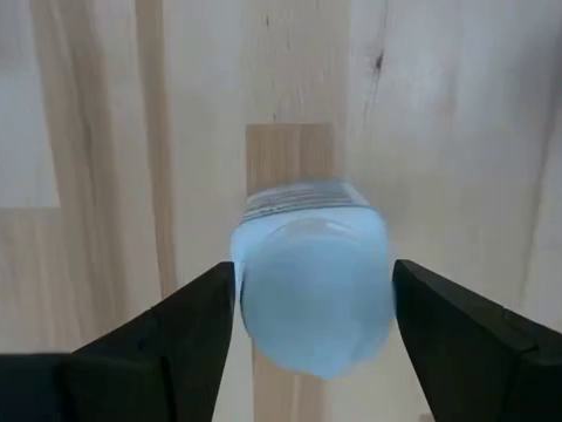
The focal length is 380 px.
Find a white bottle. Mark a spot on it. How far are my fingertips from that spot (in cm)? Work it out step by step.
Where the fingertips would meet: pixel (317, 279), depth: about 10.9 cm
White bottle: pixel (308, 236), depth: about 10.0 cm
Ahead = object depth - fingertip depth = 10.0 - 10.9 = -0.9 cm
Right of the fingertips: about -0.3 cm
Down from the fingertips: about -1.3 cm
Total distance = sqrt(ahead^2 + right^2 + down^2) = sqrt((-0.9)^2 + (-0.3)^2 + (-1.3)^2) = 1.6 cm
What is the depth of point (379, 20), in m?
0.154
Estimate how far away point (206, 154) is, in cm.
16.8
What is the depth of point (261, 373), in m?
0.197
